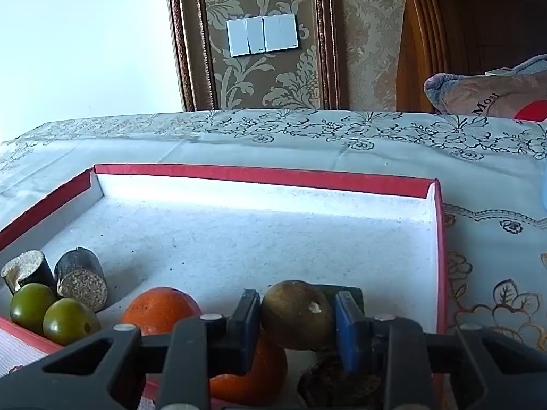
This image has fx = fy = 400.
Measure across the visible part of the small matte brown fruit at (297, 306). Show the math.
True span ≈ 2.5 cm
Edge pixels: (297, 280), (297, 349)
Span in pixels = 349 − 280 = 69 px
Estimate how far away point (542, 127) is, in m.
0.459
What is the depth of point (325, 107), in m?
1.050
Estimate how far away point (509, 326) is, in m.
0.187
